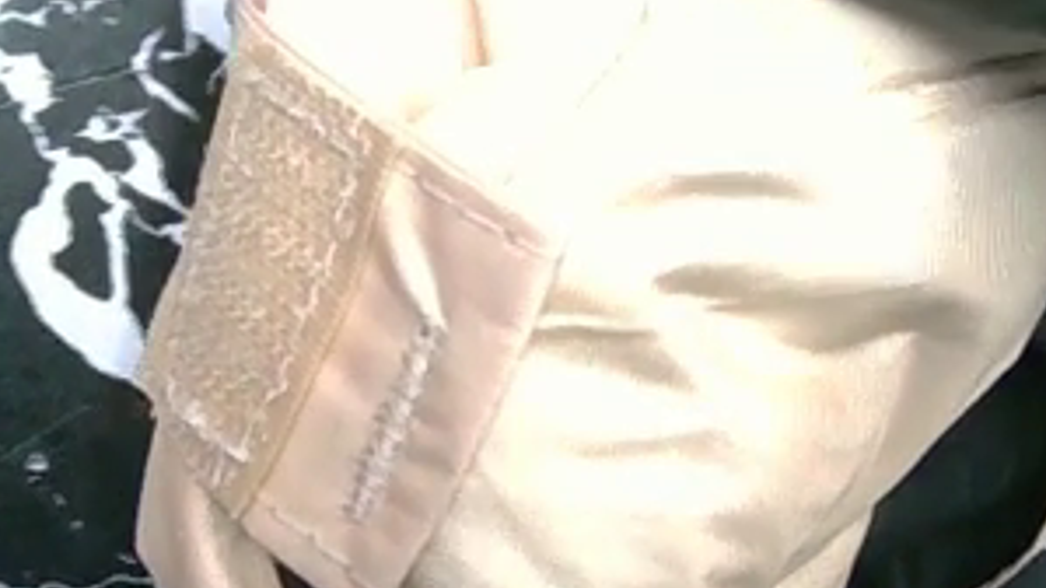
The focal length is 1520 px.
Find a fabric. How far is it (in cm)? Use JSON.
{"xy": [634, 218], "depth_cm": 9.8}
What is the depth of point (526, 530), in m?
0.102
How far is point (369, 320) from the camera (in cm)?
10.1
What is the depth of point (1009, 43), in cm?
10.2
